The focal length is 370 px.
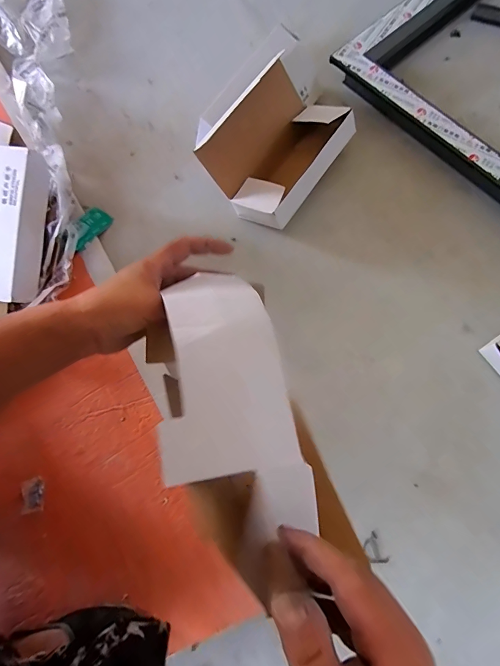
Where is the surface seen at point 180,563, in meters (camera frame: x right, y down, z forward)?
(-0.085, 0.280, 0.447)

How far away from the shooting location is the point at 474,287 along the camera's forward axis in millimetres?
560

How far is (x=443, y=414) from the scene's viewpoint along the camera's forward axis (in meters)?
0.498

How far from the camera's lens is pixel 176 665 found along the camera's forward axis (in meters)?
0.442

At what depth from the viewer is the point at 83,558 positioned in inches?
18.55

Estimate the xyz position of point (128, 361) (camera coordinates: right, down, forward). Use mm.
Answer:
(-173, 40, 524)

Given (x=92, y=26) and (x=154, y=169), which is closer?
(x=154, y=169)

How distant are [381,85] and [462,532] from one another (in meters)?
0.671

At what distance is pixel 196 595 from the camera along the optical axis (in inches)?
17.18

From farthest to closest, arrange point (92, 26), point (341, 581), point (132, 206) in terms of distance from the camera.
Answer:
1. point (92, 26)
2. point (132, 206)
3. point (341, 581)

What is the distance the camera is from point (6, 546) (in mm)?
474

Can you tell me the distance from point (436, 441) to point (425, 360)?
0.365ft

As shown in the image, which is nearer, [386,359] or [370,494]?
[370,494]

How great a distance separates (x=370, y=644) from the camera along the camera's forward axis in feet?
0.563

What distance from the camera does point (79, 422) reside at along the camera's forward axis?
515mm

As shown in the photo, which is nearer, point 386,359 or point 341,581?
point 341,581

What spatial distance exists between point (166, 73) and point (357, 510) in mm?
798

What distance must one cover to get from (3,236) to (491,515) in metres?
0.778

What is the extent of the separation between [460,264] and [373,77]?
1.094 ft

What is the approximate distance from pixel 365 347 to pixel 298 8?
0.741 meters

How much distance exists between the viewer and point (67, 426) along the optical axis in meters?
0.514

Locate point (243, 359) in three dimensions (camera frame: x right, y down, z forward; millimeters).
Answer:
(-5, 21, 287)

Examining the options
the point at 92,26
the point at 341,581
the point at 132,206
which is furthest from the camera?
the point at 92,26
